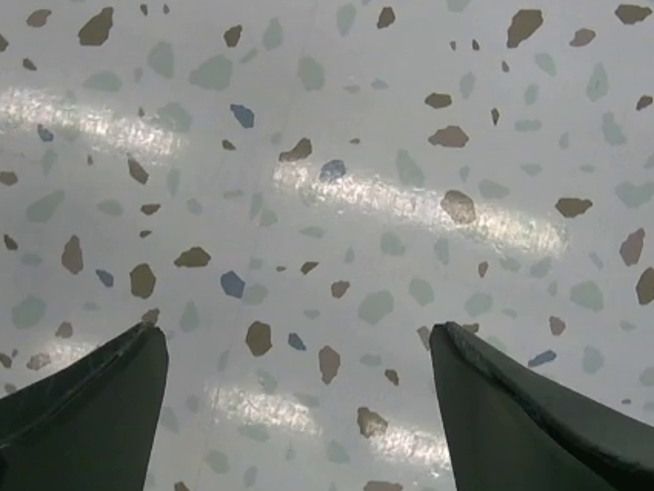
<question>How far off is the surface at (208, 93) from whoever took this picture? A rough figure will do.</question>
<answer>The surface at (208, 93) sits about 13 inches away.</answer>
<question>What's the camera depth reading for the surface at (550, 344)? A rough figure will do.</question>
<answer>Roughly 13 inches from the viewpoint.</answer>
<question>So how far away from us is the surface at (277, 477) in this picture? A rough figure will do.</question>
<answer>Roughly 13 inches.</answer>
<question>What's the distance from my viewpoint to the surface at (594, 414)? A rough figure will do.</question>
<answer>Roughly 4 inches.</answer>
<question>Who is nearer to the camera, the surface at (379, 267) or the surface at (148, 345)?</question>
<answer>The surface at (148, 345), I think.</answer>
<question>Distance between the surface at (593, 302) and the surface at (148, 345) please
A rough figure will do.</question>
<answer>It comes to 11 inches.</answer>
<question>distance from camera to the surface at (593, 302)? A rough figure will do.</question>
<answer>Estimated at 13 inches.</answer>
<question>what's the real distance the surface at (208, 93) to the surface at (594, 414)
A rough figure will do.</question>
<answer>It's about 11 inches.</answer>
